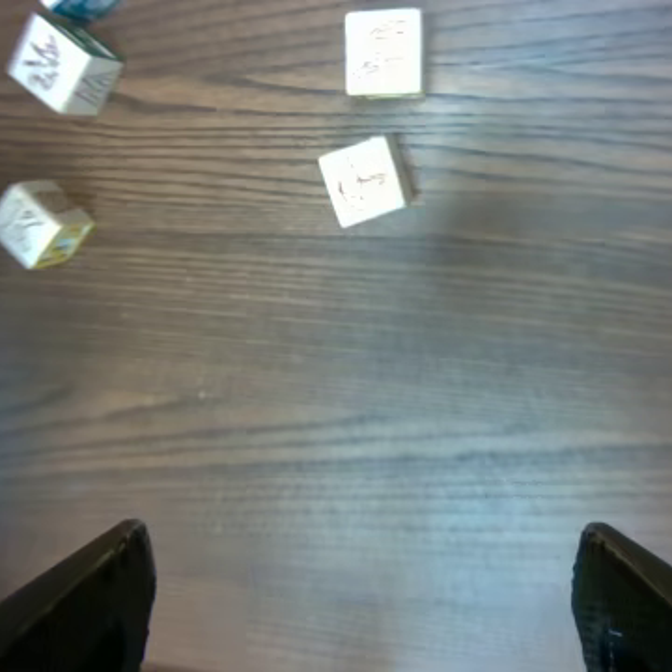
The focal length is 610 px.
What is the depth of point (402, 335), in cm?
29.6
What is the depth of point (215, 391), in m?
0.328
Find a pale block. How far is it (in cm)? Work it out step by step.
Position in the image: (363, 174)
Opposite edges: (329, 193), (401, 168)
Span in pixels = √((401 − 329)² + (193 − 168)²) = 76 px
True span ≈ 3.2 cm
Distance from the camera = focal length × true span / span in pixels = 610 × 3.2 / 76 = 25.7 cm
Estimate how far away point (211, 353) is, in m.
0.322
